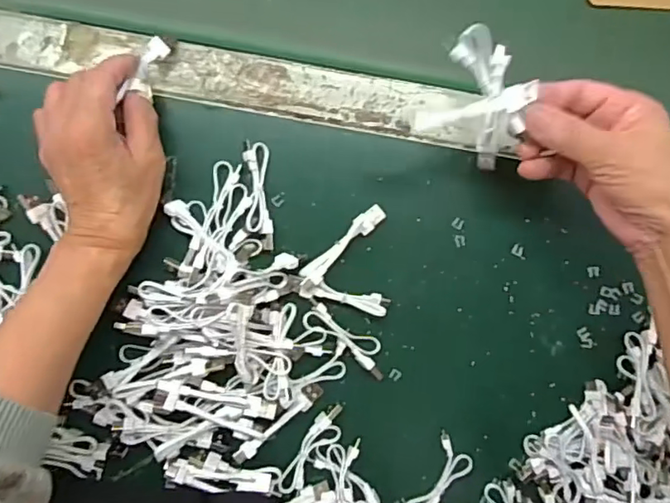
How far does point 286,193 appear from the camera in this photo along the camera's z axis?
1.359 feet

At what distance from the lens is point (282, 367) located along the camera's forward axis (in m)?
0.385

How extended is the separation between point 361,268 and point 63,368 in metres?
0.212

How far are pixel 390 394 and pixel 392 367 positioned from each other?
2.1 centimetres

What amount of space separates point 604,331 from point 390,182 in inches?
7.85

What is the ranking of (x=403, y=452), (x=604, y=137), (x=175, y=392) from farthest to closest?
(x=403, y=452) → (x=175, y=392) → (x=604, y=137)

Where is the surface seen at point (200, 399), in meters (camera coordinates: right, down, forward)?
(-0.098, 0.107, 0.401)

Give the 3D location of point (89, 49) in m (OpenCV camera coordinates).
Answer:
(-0.183, -0.151, 0.413)

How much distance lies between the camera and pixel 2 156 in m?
0.403

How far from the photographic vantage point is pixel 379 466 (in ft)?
1.390

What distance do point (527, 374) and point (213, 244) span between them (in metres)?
0.256

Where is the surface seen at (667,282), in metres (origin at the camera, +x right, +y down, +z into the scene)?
(0.193, 0.018, 0.322)

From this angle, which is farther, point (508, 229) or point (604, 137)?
point (508, 229)

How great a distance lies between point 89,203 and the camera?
14.04 inches

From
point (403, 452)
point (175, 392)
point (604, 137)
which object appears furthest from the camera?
point (403, 452)

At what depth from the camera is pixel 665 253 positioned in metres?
0.318

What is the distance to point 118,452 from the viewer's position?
413 mm

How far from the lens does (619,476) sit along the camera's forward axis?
16.05 inches

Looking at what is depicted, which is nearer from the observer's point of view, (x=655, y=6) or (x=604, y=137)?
(x=604, y=137)

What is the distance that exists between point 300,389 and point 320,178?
0.518 ft

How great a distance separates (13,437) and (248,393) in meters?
0.147

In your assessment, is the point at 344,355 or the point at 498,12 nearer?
the point at 344,355

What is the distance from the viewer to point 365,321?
0.420 meters
